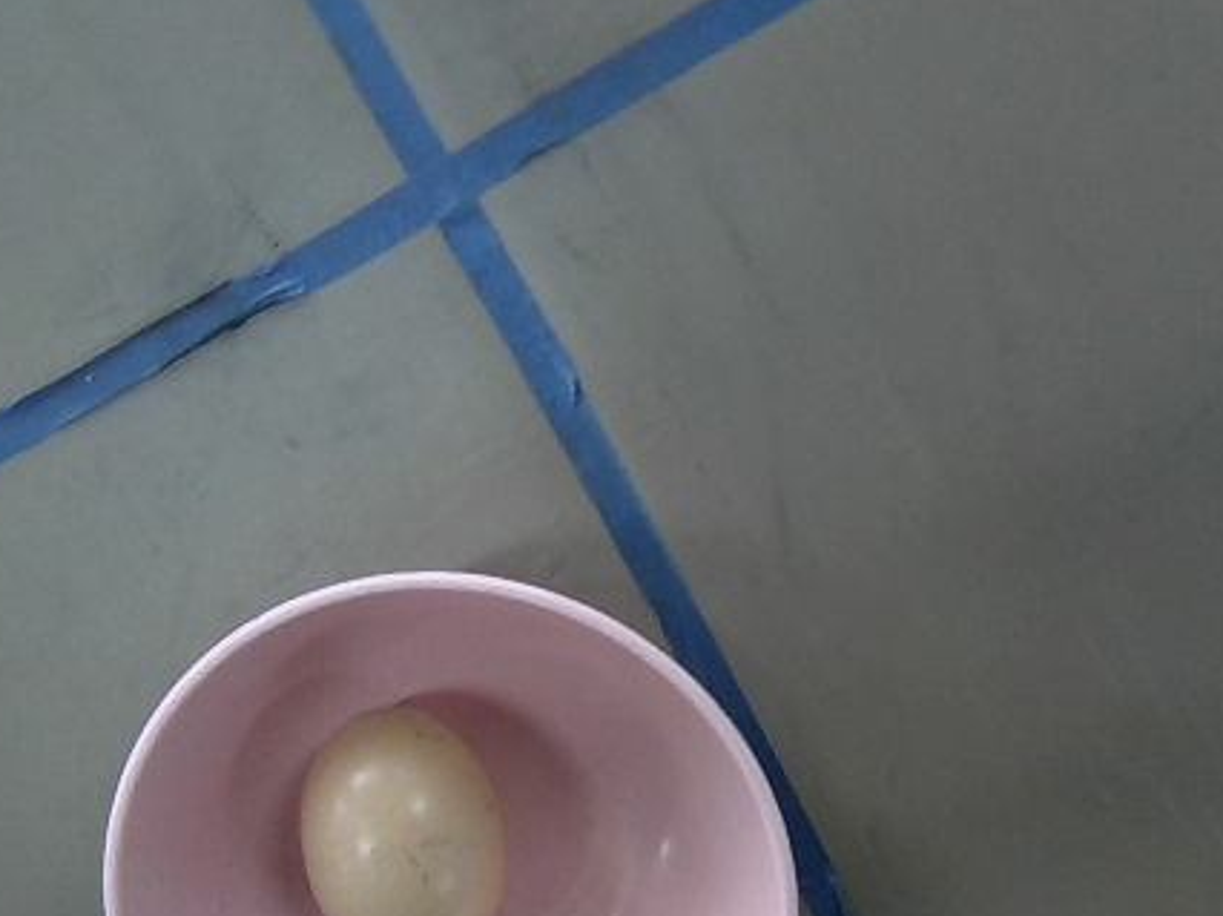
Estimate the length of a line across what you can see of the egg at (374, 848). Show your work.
True span ≈ 4.3 cm
Edge pixels: (305, 862), (502, 823)
Span in pixels = √((502 − 305)² + (862 − 823)²) = 201 px
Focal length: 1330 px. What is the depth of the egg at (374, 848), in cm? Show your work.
Depth = focal length × true span / span in pixels = 1330 × 4.3 / 201 = 28.5 cm
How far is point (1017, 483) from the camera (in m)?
0.288
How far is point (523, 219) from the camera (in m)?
0.283
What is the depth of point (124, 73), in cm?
28.2
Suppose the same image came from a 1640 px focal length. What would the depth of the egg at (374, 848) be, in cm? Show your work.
Depth = focal length × true span / span in pixels = 1640 × 4.3 / 201 = 35.1 cm
